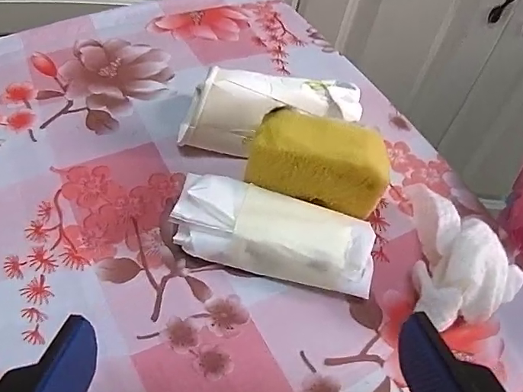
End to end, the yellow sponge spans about 0.067 m.
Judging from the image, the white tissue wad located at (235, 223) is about 0.091 m long.
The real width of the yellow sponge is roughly 0.041 m.
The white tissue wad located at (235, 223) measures 0.038 m across.
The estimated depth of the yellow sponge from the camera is 0.211 m.
